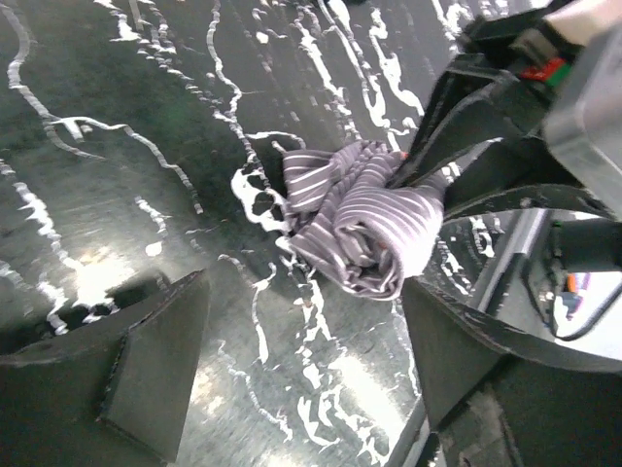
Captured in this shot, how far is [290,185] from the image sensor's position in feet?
0.656

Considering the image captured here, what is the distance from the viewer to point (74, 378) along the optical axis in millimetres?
66

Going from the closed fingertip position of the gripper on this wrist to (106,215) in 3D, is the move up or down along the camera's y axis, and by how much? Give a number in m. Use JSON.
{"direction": "up", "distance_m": 0.028}

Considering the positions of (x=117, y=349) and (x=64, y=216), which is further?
(x=64, y=216)

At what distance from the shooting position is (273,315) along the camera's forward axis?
20.0 centimetres

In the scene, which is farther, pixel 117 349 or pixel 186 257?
pixel 186 257

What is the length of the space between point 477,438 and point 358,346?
0.155 meters

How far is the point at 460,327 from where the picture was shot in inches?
3.72

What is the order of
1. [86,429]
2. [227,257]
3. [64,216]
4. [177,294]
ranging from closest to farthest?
[86,429] < [177,294] < [64,216] < [227,257]

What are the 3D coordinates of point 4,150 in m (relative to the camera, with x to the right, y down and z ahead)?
(-0.111, -0.031, 0.135)

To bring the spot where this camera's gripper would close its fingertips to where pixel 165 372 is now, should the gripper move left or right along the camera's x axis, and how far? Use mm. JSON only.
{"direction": "left", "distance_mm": 39}

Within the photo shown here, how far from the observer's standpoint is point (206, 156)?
0.608 ft

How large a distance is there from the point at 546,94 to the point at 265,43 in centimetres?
15.5

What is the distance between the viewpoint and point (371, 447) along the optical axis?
0.772 ft

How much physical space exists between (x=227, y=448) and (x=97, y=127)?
0.153 m

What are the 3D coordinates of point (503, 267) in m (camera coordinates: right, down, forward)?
(0.195, 0.031, 0.385)

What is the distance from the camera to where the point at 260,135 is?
0.208 m

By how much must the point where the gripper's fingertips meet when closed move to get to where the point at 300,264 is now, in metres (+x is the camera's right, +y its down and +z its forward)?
(-0.005, -0.004, 0.066)

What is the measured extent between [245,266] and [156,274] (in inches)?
1.73

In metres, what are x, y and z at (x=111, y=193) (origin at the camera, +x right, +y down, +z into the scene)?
(-0.083, -0.018, 0.156)

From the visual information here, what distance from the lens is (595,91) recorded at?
0.081 m

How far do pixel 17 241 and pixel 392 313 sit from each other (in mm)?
211

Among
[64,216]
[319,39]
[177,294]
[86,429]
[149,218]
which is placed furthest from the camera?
[319,39]

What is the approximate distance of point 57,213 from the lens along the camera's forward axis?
143 mm

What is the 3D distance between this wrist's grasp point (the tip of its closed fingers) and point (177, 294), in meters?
0.051

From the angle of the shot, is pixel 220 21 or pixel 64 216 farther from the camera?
pixel 220 21

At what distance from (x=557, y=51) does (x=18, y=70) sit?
0.622 ft
